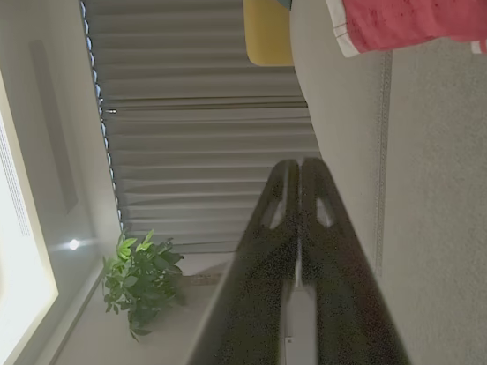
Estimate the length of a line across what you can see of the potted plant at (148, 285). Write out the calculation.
Real size ≈ 65.0 cm
Edge pixels: (116, 249), (167, 307)
Size in pixels = √((167 − 116)² + (307 − 249)²) = 77 px
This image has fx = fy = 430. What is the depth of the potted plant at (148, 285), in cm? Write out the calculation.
Distance = focal length × real size / size in pixels = 430 × 65.0 / 77 = 363.0 cm
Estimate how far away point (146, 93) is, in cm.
396.3
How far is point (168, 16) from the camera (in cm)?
375.6
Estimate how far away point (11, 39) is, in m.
3.125
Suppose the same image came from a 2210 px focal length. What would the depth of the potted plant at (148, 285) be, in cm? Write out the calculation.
Distance = focal length × real size / size in pixels = 2210 × 65.0 / 77 = 1865.6 cm
